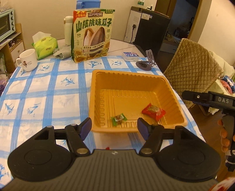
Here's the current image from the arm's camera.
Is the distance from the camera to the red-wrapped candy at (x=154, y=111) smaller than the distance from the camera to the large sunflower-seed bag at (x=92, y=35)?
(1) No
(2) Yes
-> 2
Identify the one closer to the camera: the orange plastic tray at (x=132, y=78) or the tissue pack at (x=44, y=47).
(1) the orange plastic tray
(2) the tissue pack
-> 1
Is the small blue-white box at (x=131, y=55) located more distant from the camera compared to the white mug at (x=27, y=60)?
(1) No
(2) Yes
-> 2
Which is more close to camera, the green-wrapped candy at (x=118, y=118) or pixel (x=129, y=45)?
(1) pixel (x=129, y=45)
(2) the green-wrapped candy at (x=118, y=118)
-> 2
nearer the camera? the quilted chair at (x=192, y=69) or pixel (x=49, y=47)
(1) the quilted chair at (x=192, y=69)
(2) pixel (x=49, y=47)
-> 2
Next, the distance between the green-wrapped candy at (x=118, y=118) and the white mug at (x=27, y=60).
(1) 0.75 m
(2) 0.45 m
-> 2
